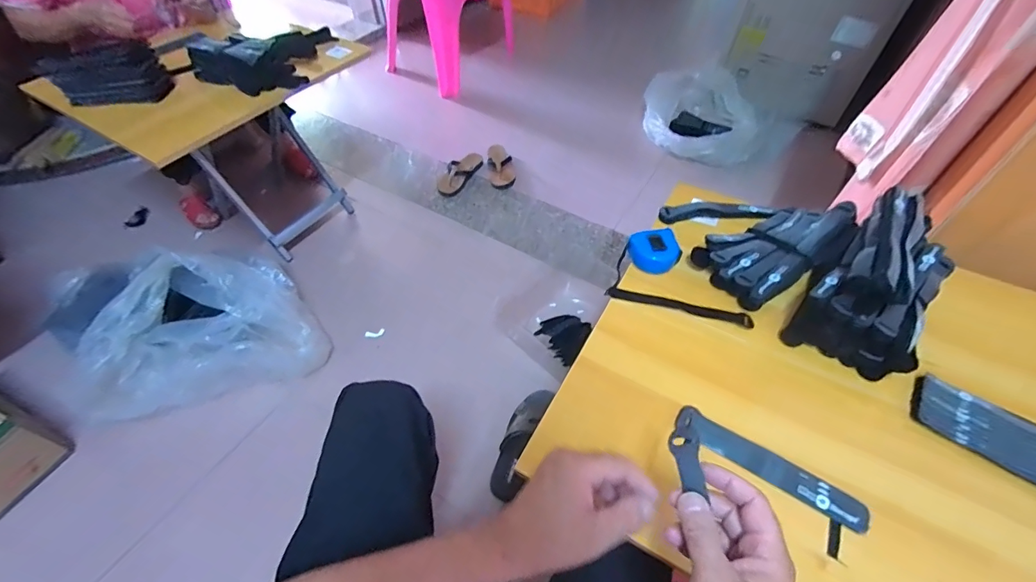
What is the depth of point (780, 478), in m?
0.477
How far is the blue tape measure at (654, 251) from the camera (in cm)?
67.1
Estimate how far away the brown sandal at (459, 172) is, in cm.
162.1
